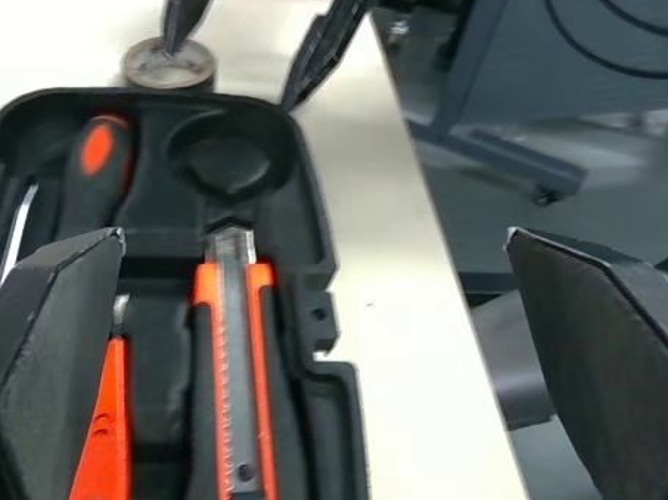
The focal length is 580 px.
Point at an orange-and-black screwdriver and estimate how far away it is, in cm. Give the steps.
Position in the image: (101, 157)
Edge pixels: (65, 174), (127, 184)
Span in pixels = √((127 - 65)² + (184 - 174)²) = 63 px
Physical span ≈ 2.5 cm
Depth = focal length × physical span / span in pixels = 580 × 2.5 / 63 = 23.0 cm
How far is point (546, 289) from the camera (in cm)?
9.0
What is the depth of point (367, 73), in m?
0.350
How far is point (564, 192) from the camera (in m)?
1.183
